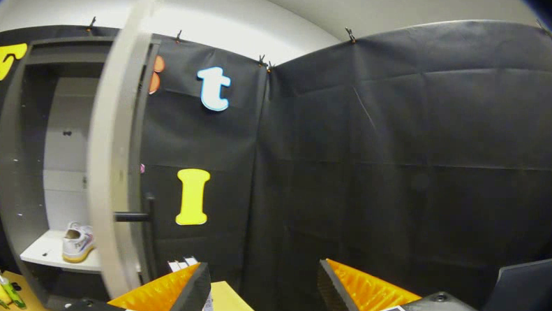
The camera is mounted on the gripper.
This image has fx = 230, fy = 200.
Q1. From the camera, how far is the white sneaker at (x=79, y=243), in centimetres? Digits only.
A1. 38.2

Q2. What's the range from the camera to the spot at pixel (x=245, y=166), in centimetres? Digits only.
A2. 122.6

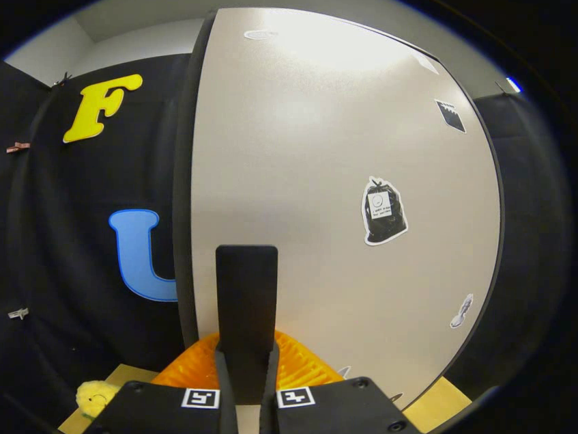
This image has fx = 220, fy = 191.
Q3. From the camera, how far is the spot at pixel (x=257, y=256), in centimetres? Digits only.
A3. 10.5

Q4. What's the range from the camera to the booth wall at (x=80, y=255), in centimetres? Digits only.
A4. 43.5

